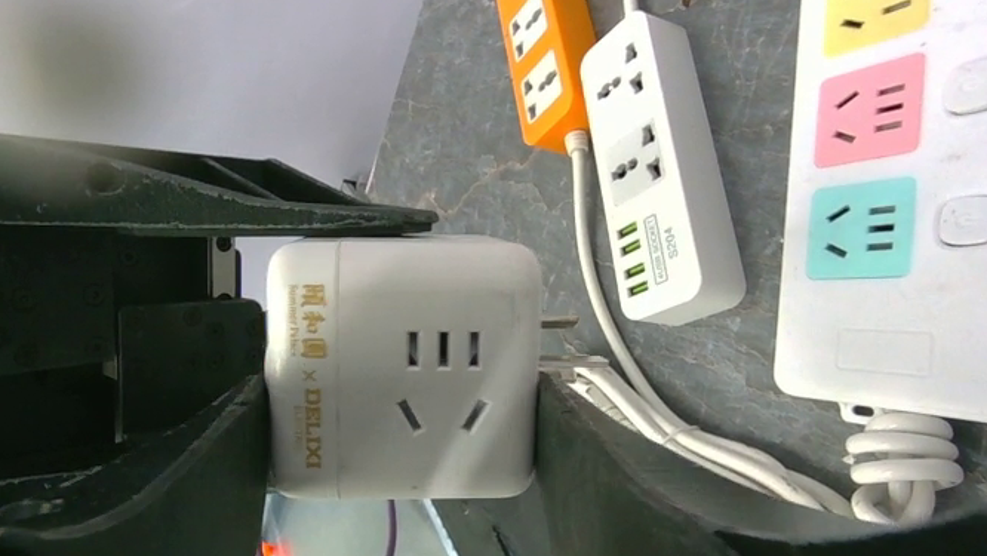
If you cropped inward from the left edge of this photo, which would be cut off first, the long white power strip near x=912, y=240 or the white cube plug adapter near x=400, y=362?
Answer: The white cube plug adapter
Trading the positions of the long white power strip and the white cube plug adapter, which of them, the white cube plug adapter or the long white power strip, moves to the left?
Answer: The long white power strip
If the image is read out row by row starting from the top, is the long white power strip reached before the white cube plug adapter?
Answer: Yes
